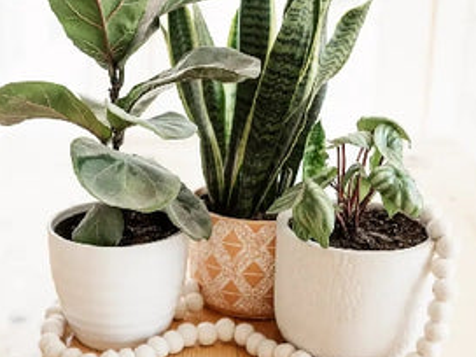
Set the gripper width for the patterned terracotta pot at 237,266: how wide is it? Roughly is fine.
0.1 meters
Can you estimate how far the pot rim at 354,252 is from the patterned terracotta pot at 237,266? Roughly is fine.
0.2 meters
